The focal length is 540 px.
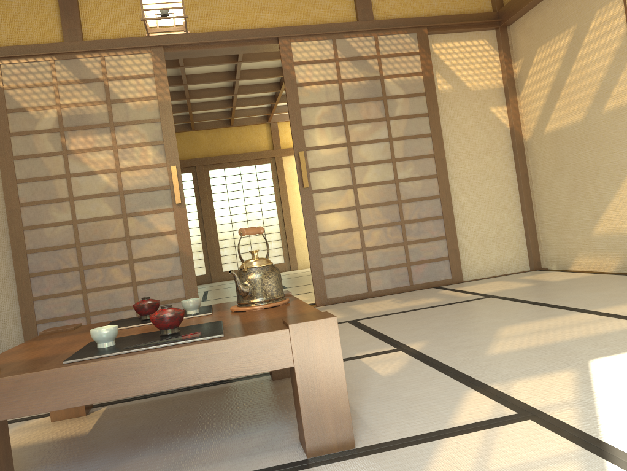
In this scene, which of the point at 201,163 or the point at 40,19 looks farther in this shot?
the point at 201,163

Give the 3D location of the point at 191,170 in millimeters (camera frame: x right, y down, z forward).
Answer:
(-2298, -1228, 10269)

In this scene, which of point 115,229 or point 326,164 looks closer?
point 115,229

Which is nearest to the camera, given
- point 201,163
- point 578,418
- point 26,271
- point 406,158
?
point 578,418

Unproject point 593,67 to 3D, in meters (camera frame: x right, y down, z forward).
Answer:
(2.06, -1.23, 3.99)

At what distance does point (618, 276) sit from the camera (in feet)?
12.5

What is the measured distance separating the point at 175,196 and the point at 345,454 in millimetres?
3238

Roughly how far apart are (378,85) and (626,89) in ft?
6.14

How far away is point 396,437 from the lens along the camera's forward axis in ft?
4.81

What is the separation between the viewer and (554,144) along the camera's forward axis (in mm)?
4559

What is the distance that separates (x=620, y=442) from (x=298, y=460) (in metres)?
0.77

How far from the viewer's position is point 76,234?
4204mm

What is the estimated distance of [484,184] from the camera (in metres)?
4.93

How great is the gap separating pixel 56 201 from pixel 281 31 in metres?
2.28

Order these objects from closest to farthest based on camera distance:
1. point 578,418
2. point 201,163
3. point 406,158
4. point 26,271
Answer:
point 578,418, point 26,271, point 406,158, point 201,163

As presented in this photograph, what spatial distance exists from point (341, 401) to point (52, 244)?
3465 mm

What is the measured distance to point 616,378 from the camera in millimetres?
1685

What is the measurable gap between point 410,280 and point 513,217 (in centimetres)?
118

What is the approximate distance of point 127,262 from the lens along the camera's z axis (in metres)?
4.27

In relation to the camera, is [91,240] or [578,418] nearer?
[578,418]

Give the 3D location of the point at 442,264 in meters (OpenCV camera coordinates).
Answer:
(1.12, 0.25, 4.73)

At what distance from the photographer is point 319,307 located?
4426mm

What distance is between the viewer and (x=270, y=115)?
996 cm
